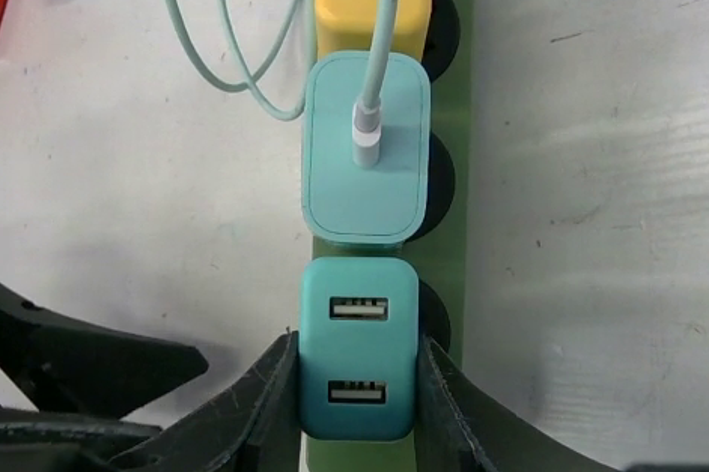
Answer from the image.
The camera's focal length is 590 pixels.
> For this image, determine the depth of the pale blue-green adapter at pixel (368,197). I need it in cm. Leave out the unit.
12.5
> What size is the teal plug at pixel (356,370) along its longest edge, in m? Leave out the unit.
0.041
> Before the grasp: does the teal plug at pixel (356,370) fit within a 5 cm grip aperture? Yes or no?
yes
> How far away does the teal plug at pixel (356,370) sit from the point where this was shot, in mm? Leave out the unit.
130
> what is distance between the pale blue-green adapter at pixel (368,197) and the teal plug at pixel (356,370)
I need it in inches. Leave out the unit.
1.5
